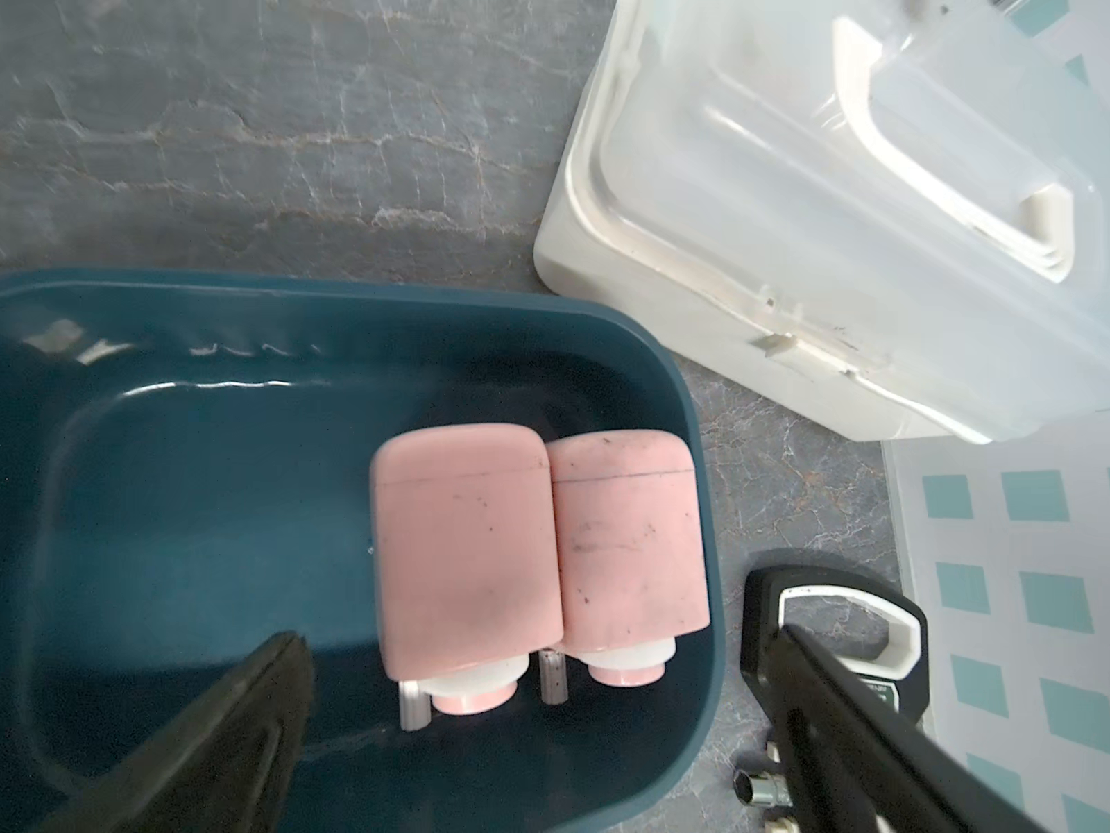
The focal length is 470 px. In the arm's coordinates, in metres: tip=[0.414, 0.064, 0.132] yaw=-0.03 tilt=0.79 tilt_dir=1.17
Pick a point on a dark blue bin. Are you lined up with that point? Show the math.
Dark blue bin: at (94, 324)
Where the gripper would land if it went straight down: (487, 632)
Offset right in the picture ≈ -0.118 m
Offset up in the picture ≈ 0.081 m
Picture right, in the arm's axes = (cos(yaw), sin(yaw)) = (cos(-0.03), sin(-0.03)) = (1.000, -0.030)
Picture up, in the arm's axes = (-sin(yaw), cos(yaw)) = (0.030, 1.000)
Move = offset right × picture right + offset up × picture up = -0.118 × (1.000, -0.030) + 0.081 × (0.030, 1.000) = (-0.116, 0.085) m
Goal = tip + move = (0.414, 0.064) + (-0.116, 0.085) = (0.298, 0.149) m
Length of the move = √((-0.116)² + 0.085²) = 0.144 m
Lined up (within 0.02 m)? 0.144 ≥ 0.02, so no
